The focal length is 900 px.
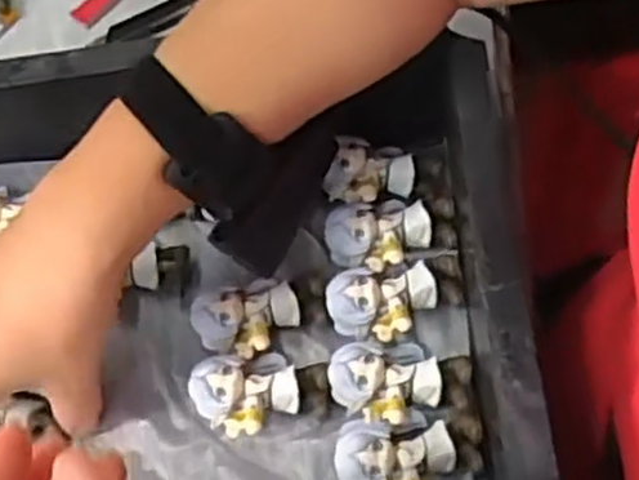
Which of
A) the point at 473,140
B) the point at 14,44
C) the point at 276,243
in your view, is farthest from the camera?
the point at 14,44

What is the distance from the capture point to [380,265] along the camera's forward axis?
427mm

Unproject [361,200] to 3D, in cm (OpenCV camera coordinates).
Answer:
(2.1, -1.9, 44.3)

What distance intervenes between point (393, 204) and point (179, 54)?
0.466 ft

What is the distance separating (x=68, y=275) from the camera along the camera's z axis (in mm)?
342

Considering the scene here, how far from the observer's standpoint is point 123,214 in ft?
1.13

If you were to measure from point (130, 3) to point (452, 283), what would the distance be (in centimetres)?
27.5

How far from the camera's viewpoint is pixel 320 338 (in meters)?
0.43

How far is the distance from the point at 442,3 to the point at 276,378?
0.18 meters

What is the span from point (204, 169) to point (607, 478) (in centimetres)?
21.9

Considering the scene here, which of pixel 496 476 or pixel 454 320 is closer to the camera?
pixel 496 476

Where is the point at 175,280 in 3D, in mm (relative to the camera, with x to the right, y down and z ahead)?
(-73, 21, 457)

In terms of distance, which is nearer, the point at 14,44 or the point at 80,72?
the point at 80,72

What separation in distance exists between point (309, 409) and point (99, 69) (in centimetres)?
18.7

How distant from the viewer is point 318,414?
0.41 m

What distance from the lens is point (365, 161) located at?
45.0 cm

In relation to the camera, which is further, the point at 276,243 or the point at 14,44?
the point at 14,44

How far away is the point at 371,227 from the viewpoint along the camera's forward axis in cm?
43.0

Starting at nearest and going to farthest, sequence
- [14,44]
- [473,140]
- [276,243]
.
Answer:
1. [473,140]
2. [276,243]
3. [14,44]

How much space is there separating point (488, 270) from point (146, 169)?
13.7cm

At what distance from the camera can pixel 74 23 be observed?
0.55m

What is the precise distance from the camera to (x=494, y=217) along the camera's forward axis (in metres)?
0.35

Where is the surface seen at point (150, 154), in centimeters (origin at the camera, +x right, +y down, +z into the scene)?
(-6.5, -3.3, 34.7)
